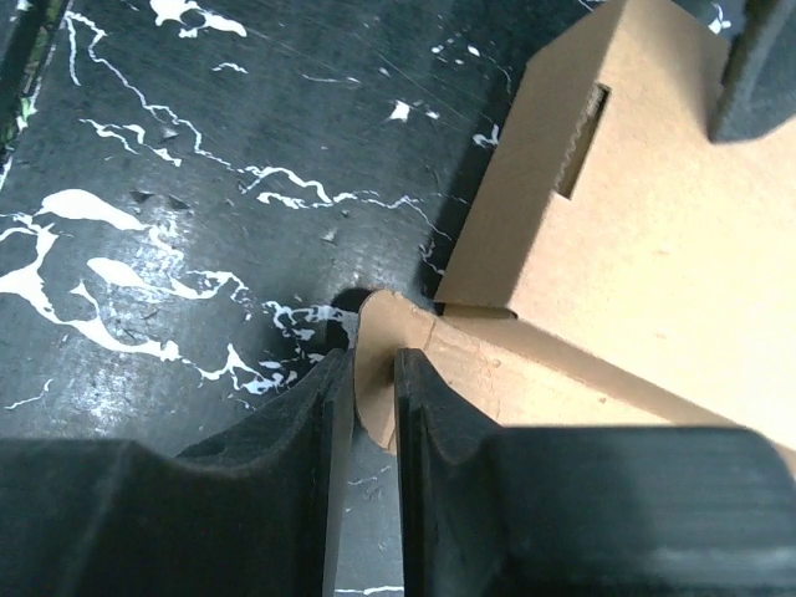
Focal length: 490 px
How much lateral travel brings the tool tip in line with the cardboard at <631, 299>?
Answer: Right by 0.067 meters.
